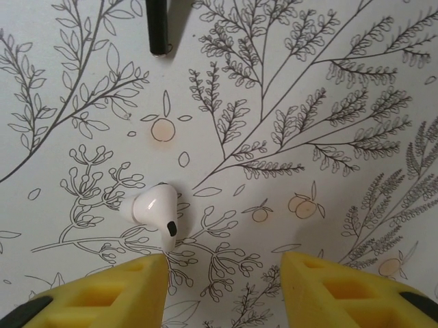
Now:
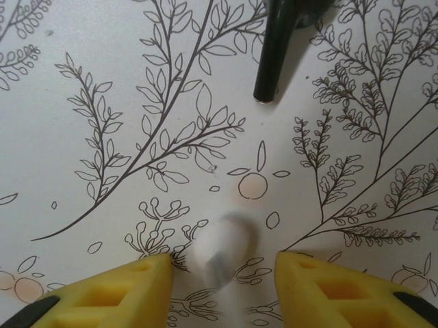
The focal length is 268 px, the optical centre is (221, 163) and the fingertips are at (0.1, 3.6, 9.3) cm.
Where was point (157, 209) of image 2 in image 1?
[85, 155]
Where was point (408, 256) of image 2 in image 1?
[297, 185]
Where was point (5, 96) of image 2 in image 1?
out of view
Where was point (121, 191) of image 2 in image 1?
[52, 140]
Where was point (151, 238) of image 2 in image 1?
[83, 181]
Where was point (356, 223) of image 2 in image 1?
[252, 158]
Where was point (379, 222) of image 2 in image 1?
[270, 156]
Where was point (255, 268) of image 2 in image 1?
[176, 204]
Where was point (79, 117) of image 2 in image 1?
[6, 74]
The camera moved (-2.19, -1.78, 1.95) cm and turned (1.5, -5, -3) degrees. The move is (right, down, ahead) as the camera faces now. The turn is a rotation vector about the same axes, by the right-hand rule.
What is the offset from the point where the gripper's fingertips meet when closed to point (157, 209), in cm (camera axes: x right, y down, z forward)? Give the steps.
In image 1: (85, 155)
Lens distortion: small
Without the rotation = (85, 155) rotated by (-1.5, 5, 3) degrees = (114, 156)
Disparity in y = 156 - 209 = -53 px
Pixels from centre = 156 - 163 = -7 px
Depth = (focal length * move down - pixels from centre * move ahead) / disparity = (268 * (-1.78) - (-7) * 1.95) / (-53) = (-477.04 - (-13.65)) / (-53) = -463.39 / (-53) = 8.7 cm
Right of the camera = (x - centre x) * depth / focal length = (157 - 221) * 8.7 / 268 = -2.1 cm
Down from the camera = (y - centre y) * depth / focal length = (209 - 163) * 8.7 / 268 = 1.5 cm
Offset = (right, down, depth) - fingertips = (-2.1, 1.5, 8.7) - (0.1, 3.6, 9.3) = (-2.2, -2.1, -0.6) cm
Would the fingertips close on that exact spot? no
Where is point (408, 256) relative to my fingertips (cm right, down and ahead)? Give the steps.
In image 1: (297, 185)
Lens distortion: small
Without the rotation = (297, 185) rotated by (-1.5, 5, 3) degrees = (322, 198)
Disparity in x = 322 - 408 = -86 px
Pixels from centre = 322 - 221 = 101 px
Depth = (focal length * move right - pixels from centre * move ahead) / disparity = (268 * (-2.19) - 101 * 1.95) / (-86) = (-586.92 - 196.95) / (-86) = -783.87 / (-86) = 9.1 cm
Right of the camera = (x - centre x) * depth / focal length = (408 - 221) * 9.1 / 268 = 6.3 cm
Down from the camera = (y - centre y) * depth / focal length = (256 - 163) * 9.1 / 268 = 3.2 cm
Offset = (right, down, depth) - fingertips = (6.3, 3.2, 9.1) - (0.1, 3.6, 9.3) = (6.2, -0.4, -0.2) cm
Would the fingertips close on that exact spot? no
